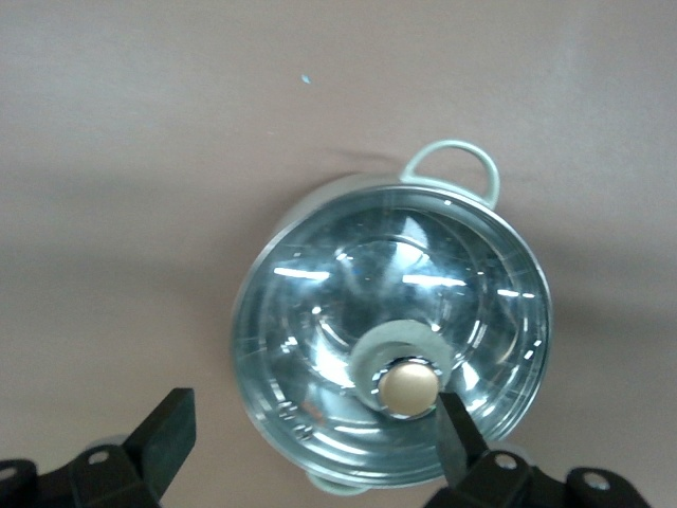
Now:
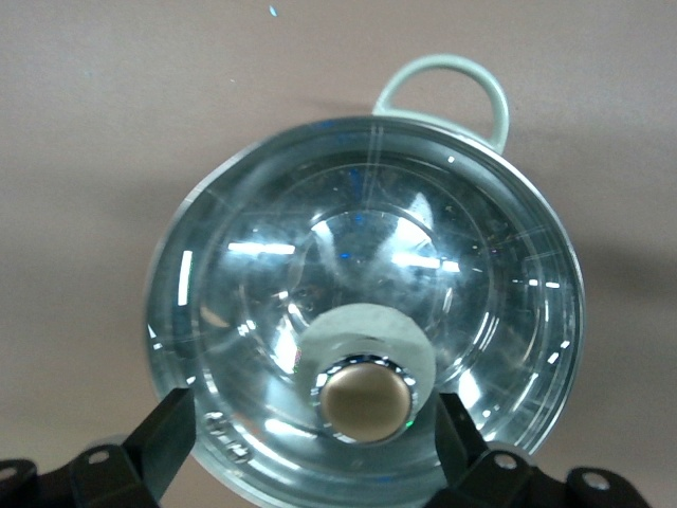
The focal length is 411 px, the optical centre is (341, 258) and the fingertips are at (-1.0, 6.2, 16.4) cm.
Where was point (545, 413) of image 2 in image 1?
[522, 400]
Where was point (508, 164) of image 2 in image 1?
[498, 217]
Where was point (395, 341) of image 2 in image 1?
[424, 345]
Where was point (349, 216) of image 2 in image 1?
[368, 246]
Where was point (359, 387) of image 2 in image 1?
[406, 378]
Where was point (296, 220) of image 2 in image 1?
[327, 252]
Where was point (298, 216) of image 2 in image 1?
[329, 249]
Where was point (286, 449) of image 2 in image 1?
[338, 428]
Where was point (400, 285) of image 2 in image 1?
[410, 299]
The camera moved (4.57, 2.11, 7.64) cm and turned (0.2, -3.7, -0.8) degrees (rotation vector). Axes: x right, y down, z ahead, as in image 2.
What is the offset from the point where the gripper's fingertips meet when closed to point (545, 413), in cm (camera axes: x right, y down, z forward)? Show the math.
Same point in image 1: (522, 400)
Lens distortion: small, but the parallax is too slight for a reliable depth
Depth by eye ≈ 22.1 cm
Right of the camera = (x - centre x) × depth / focal length = (545 - 341) × 22.1 / 411 = 11.0 cm
Down from the camera = (y - centre y) × depth / focal length = (413 - 258) × 22.1 / 411 = 8.3 cm
Offset = (right, down, depth) - fingertips = (11.0, 8.3, 22.1) - (-1.0, 6.2, 16.4) = (12.0, 2.1, 5.7) cm
Is that point where the fingertips would close? no
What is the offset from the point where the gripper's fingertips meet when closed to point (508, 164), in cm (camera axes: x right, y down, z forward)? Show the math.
Same point in image 1: (498, 217)
Lens distortion: small
With the camera's turn undone = (498, 217) rotated by (-0.2, 3.7, 0.8) degrees = (530, 220)
Shift in y = 220 - 164 = 56 px
Pixels from centre = 220 - 258 = -38 px
Depth = (focal length × move down - pixels from centre × move ahead) / shift = (411 × 2.11 - (-38) × 7.64) / 56 = (867.21 - (-290.32)) / 56 = 1157.53 / 56 = 20.7 cm
Right of the camera = (x - centre x) × depth / focal length = (508 - 341) × 20.7 / 411 = 8.4 cm
Down from the camera = (y - centre y) × depth / focal length = (164 - 258) × 20.7 / 411 = -4.7 cm
Offset = (right, down, depth) - fingertips = (8.4, -4.7, 20.7) - (-1.0, 6.2, 16.4) = (9.4, -10.9, 4.3) cm
Is that point where the fingertips would close? no
